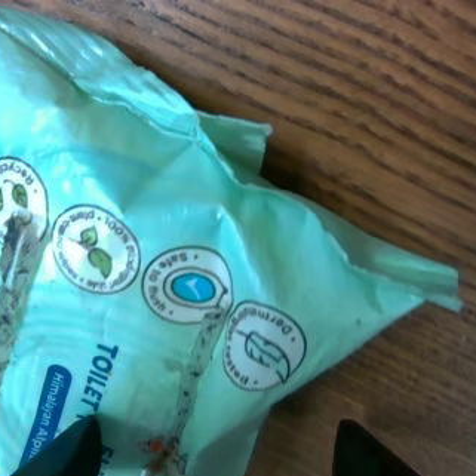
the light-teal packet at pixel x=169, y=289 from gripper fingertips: 4 cm
